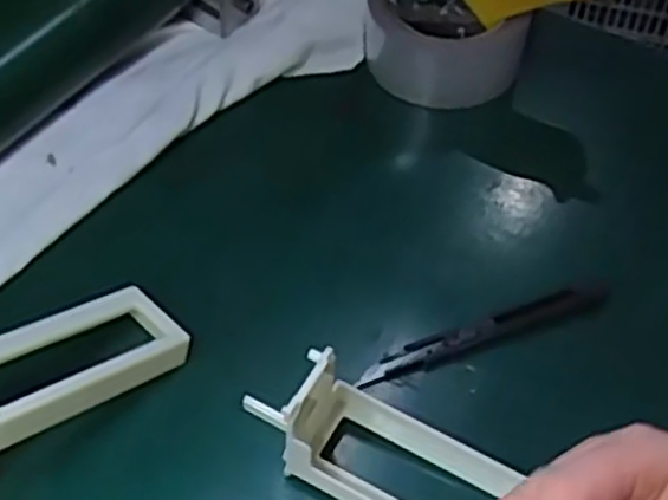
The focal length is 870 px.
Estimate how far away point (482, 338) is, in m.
0.487
